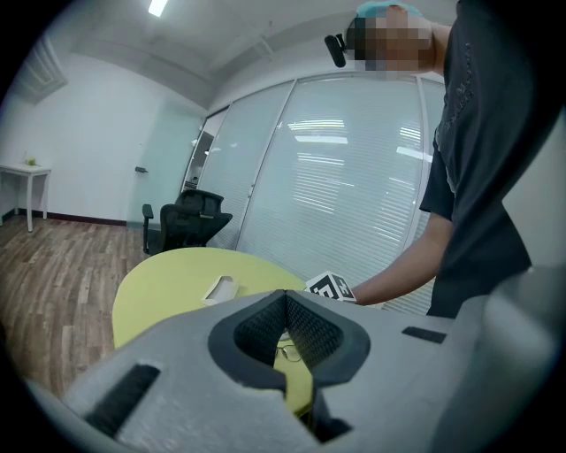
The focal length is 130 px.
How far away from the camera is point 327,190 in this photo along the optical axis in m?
0.770

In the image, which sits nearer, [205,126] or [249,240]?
[249,240]

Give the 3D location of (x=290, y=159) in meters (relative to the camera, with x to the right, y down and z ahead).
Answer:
(0.059, -0.487, 0.923)

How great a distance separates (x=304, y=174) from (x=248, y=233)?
0.622 meters

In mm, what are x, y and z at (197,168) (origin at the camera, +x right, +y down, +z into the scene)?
(-1709, -1157, 2311)

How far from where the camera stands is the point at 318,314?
0.067 m

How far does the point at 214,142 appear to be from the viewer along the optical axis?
63.19 inches

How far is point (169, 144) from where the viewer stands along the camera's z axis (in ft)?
5.629

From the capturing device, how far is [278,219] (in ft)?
3.065

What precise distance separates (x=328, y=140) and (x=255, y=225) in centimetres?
81.7

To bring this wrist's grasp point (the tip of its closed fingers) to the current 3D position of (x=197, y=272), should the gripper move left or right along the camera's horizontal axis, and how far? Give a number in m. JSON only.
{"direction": "left", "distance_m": 0.362}

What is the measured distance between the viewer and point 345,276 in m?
0.680

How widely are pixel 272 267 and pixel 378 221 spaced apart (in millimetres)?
649

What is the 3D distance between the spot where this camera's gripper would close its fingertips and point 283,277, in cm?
64.4

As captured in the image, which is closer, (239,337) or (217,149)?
(239,337)

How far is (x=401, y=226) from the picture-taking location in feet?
1.806

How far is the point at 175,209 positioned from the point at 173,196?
2133 millimetres

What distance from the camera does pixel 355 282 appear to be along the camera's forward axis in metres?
0.647

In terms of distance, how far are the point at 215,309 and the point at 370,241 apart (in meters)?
0.754

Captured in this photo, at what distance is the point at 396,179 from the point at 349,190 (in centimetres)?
27.2

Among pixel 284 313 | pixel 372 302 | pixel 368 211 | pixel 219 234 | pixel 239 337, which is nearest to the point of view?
pixel 239 337

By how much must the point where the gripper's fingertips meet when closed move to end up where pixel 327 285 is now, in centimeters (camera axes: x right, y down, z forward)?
(7.7, 5.9, 12.3)

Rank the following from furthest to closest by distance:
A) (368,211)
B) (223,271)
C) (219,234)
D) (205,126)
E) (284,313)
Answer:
(205,126) > (219,234) > (368,211) > (223,271) > (284,313)

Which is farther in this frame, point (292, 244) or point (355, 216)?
point (292, 244)

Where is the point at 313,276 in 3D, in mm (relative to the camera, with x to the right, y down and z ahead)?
(188, 309, 773)

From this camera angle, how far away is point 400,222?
1.826ft

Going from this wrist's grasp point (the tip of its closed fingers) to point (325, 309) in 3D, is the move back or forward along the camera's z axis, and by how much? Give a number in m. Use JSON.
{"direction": "back", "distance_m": 0.037}
